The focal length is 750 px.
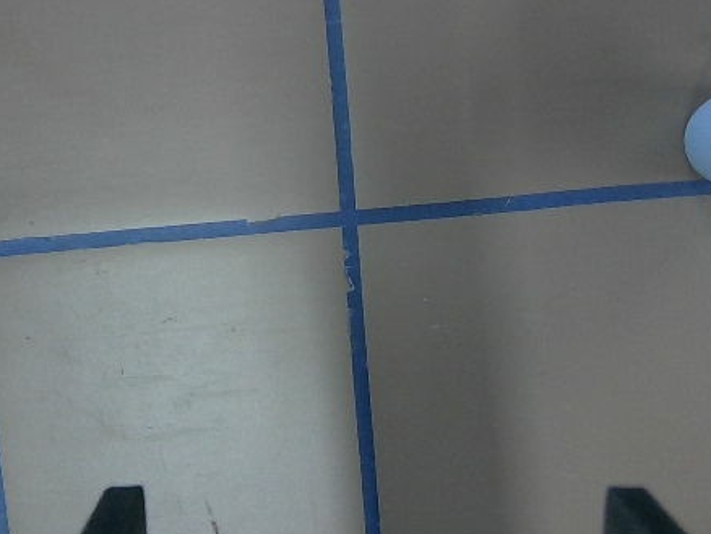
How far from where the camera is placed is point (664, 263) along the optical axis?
49.5 centimetres

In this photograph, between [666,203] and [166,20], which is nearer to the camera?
[166,20]

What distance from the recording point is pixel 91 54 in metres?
0.45

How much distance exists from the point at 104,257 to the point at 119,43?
0.13m

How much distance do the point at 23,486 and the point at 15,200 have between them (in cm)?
18.7

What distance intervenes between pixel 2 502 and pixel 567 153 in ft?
1.41

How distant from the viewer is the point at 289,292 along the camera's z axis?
1.578 feet

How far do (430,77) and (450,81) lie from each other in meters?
0.01

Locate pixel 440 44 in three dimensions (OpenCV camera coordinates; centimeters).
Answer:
(5.3, -13.8, 46.6)

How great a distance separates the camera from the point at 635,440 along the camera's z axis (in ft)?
1.67

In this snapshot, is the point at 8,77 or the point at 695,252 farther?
the point at 695,252

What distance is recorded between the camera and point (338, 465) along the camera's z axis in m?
0.50

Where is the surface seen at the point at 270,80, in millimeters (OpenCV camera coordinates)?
(-53, -116, 462)

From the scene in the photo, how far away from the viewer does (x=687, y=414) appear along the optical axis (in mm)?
510

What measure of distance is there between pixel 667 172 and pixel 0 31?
1.398 ft

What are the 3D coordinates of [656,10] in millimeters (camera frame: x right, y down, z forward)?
(187, -159, 472)

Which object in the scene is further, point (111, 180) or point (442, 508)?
point (442, 508)

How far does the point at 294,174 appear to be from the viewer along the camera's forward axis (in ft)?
1.54

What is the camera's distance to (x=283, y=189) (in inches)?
18.56

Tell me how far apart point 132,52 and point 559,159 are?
0.903ft

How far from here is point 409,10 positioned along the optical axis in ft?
1.51
